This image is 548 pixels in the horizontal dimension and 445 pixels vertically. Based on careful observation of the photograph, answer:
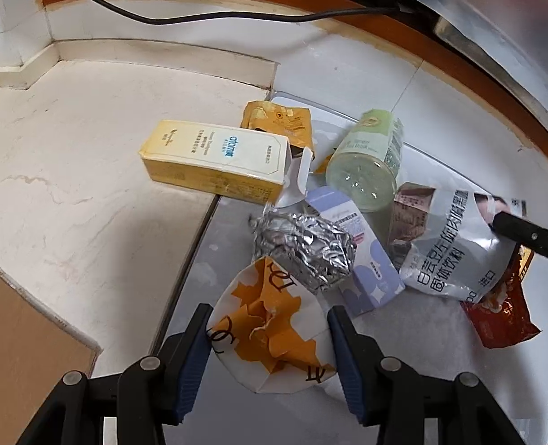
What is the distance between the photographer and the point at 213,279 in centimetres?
20.7

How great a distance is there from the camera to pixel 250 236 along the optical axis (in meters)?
0.229

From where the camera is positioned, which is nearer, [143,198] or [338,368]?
[338,368]

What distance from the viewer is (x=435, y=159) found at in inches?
13.16

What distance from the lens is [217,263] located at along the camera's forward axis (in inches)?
8.40

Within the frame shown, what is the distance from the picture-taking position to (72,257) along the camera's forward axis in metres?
0.188

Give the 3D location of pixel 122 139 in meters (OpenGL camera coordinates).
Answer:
(-0.159, 0.089, -0.252)

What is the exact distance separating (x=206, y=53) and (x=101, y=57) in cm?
18.9

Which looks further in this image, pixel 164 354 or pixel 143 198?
pixel 143 198

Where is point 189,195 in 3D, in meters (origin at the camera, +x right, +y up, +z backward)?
(-0.074, 0.025, -0.235)

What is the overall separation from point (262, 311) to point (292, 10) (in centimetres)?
28.5

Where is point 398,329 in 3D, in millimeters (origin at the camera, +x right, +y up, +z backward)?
(110, -93, -215)

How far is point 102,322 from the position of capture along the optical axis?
0.563 feet

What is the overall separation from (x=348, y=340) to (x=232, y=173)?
155 mm

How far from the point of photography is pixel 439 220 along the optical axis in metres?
0.189

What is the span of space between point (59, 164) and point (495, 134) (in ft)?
1.690

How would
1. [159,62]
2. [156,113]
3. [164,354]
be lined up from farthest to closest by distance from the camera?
[159,62] > [156,113] > [164,354]

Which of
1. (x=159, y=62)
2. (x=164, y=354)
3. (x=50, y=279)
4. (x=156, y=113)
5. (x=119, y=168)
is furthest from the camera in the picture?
(x=159, y=62)

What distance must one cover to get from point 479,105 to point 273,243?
0.294 meters

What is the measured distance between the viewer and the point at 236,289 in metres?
0.102

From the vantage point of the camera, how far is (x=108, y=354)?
16.1cm

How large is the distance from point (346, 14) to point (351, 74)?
0.082 metres

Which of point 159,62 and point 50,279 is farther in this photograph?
point 159,62
